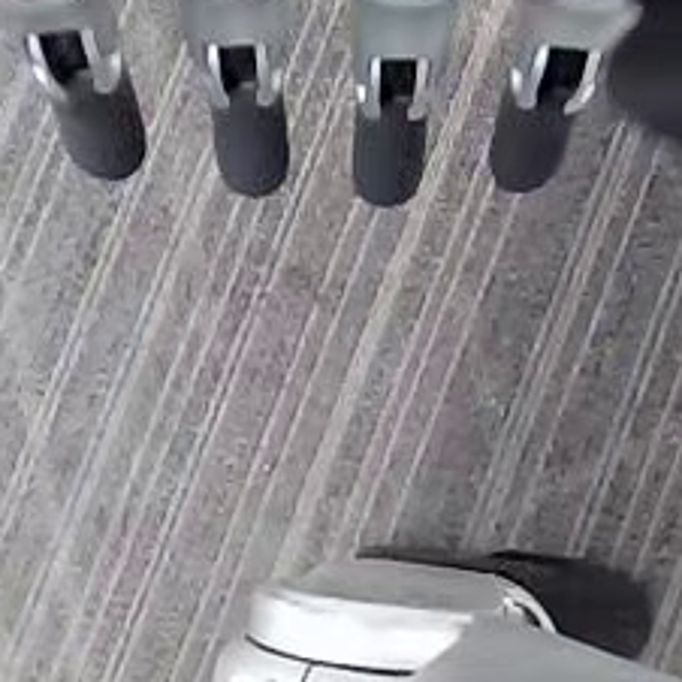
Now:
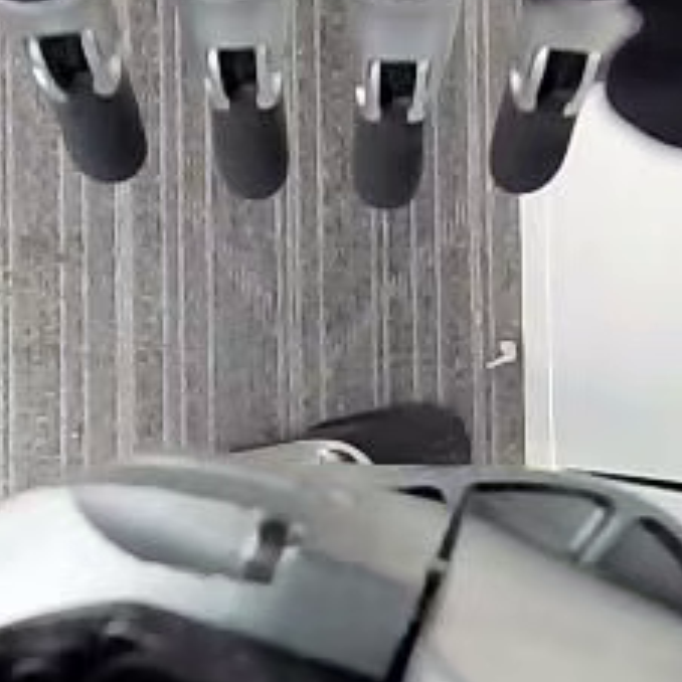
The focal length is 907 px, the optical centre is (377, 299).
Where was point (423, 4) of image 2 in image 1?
on the gripper
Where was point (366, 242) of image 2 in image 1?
[618, 397]
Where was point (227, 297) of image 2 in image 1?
[460, 396]
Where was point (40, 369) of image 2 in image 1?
[259, 393]
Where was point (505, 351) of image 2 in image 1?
out of view
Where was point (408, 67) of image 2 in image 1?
on the gripper
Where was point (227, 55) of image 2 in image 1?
on the gripper
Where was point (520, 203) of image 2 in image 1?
out of view
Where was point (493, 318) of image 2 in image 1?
out of view
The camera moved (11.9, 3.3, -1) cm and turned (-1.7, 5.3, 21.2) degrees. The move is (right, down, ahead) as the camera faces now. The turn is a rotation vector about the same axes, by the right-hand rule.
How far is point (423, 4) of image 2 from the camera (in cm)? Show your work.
In image 1: it moves with the camera, so can't triangulate
Depth ≈ 14.0 cm
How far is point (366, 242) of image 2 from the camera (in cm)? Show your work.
In image 1: (618, 397)
Lens distortion: small
Without the rotation = (618, 397) rotated by (1.7, -5.3, -21.2) degrees = (545, 292)
Shift in x = 545 - 366 = 179 px
Pixels from centre = 545 - 377 = 168 px
Depth = (focal length · move right - pixels from centre · move ahead) / shift = (907 · 11.9 - 168 · (-1)) / 179 = (10793.3 - (-168)) / 179 = 10961.3 / 179 = 61.2 cm
